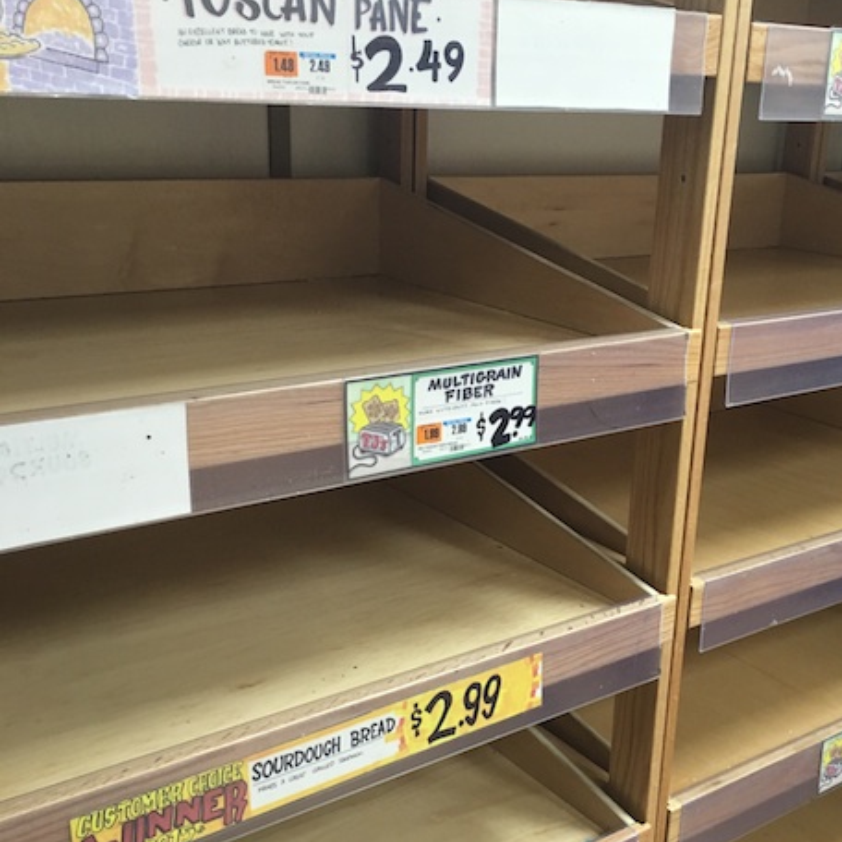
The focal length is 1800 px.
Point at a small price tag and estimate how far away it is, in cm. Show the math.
Location: (440, 416)
Endpoints: (348, 436), (536, 396)
Apparent size = sqrt((536 - 348)**2 + (436 - 396)**2) = 192 px
True size ~ 16.8 cm
Depth = focal length * true size / apparent size = 1800 * 16.8 / 192 = 157.5 cm
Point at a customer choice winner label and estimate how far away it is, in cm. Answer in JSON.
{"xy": [298, 770], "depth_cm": 155.9}
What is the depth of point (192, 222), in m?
1.875
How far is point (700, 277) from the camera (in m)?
1.731
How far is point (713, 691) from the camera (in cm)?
218.7
